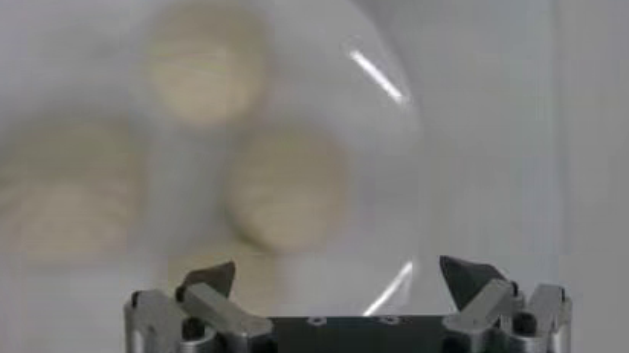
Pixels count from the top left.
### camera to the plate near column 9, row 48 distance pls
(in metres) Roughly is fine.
0.26 m.

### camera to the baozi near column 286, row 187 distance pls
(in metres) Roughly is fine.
0.34 m.

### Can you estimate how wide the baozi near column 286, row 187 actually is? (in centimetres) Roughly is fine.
8 cm.

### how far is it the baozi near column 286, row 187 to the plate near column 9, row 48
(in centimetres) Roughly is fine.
18 cm.

